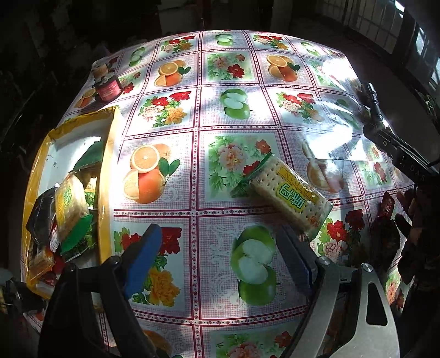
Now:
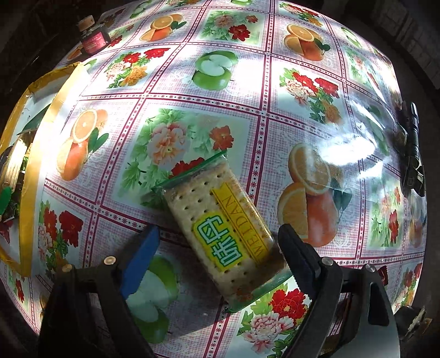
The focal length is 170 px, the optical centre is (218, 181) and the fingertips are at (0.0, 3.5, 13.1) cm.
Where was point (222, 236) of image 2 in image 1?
[292, 193]
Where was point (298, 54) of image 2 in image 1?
[281, 79]
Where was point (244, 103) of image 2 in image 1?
[266, 124]
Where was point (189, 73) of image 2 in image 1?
[220, 109]
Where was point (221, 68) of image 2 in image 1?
[239, 102]
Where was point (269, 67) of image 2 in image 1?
[267, 95]
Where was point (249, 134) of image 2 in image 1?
[277, 141]
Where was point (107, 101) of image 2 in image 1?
[160, 137]
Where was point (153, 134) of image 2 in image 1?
[219, 153]
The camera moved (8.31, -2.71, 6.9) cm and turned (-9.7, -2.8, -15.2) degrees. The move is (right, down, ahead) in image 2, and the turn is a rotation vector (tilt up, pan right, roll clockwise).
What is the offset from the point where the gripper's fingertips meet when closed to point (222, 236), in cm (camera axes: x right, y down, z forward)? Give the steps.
Match in image 1: (292, 193)
Lens distortion: too large to triangulate
Depth: about 9.8 cm
Right of the camera = (x - centre x) * depth / focal length = (222 - 218) * 9.8 / 170 = 0.2 cm
Down from the camera = (y - centre y) * depth / focal length = (236 - 181) * 9.8 / 170 = 3.2 cm
Offset = (right, down, depth) - fingertips = (0.2, 3.2, 9.8) - (0.0, 3.5, 13.1) = (0.2, -0.3, -3.3) cm
Would closing now pinch that exact spot? maybe
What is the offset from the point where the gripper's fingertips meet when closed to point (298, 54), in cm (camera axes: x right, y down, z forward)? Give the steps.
Match in image 1: (281, 79)
Lens distortion: too large to triangulate
Depth: about 17.2 cm
Right of the camera: about 11.5 cm
Down from the camera: about -18.3 cm
Offset = (right, down, depth) - fingertips = (11.5, -18.3, 17.2) - (0.0, 3.5, 13.1) = (11.5, -21.8, 4.1) cm
Would closing now pinch that exact spot? no
